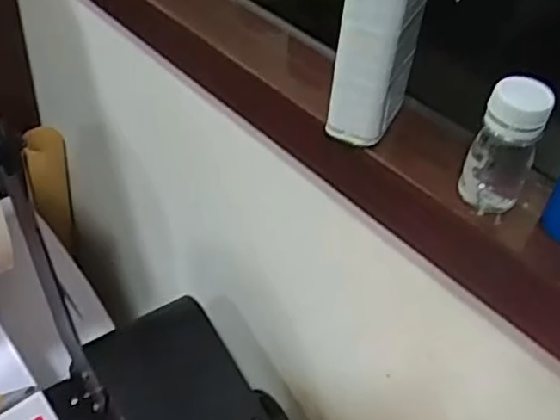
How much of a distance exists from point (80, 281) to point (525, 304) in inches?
26.28

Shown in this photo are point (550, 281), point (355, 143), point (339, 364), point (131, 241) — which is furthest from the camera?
point (131, 241)

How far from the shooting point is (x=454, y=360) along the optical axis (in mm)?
438

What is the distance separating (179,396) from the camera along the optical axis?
54.3 cm

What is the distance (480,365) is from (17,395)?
18.43 inches

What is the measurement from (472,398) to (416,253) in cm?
11.3

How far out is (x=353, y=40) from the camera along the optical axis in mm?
374

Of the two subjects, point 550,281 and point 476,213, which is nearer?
point 550,281

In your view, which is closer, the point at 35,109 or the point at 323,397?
the point at 323,397

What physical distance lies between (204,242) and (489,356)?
365 millimetres

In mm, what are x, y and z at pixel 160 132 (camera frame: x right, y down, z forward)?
(-129, -84, 679)

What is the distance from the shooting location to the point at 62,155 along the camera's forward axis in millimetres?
936

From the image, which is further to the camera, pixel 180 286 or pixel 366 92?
pixel 180 286

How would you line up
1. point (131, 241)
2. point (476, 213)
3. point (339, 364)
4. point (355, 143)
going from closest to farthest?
point (476, 213) → point (355, 143) → point (339, 364) → point (131, 241)

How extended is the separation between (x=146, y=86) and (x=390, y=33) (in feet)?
1.203

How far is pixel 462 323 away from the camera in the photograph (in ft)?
1.362

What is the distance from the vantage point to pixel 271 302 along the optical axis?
2.076 ft

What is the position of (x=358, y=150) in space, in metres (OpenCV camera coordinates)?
(0.052, -0.040, 0.418)

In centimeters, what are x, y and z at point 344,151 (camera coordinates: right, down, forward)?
(4.4, -4.0, 43.1)

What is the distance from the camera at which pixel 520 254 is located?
0.349 metres

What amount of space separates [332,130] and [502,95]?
11.7 cm

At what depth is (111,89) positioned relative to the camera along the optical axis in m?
0.733

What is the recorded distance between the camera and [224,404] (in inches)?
21.70
